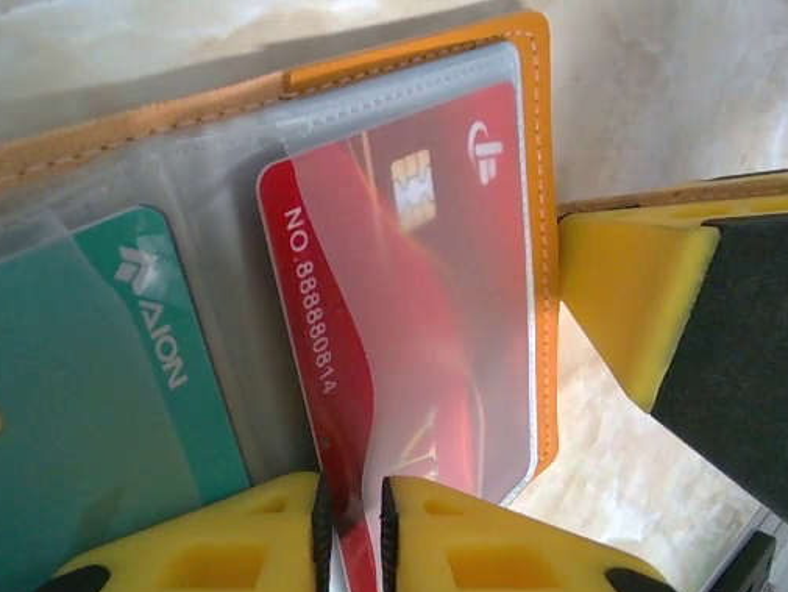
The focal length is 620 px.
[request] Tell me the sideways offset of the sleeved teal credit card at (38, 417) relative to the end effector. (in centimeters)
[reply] 3.2 centimeters left.
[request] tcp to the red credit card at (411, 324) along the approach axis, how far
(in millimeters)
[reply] Roughly 14 millimeters.
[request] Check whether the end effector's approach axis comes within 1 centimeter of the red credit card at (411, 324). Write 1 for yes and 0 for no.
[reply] 0
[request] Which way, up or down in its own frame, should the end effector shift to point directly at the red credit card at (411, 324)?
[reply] Up.
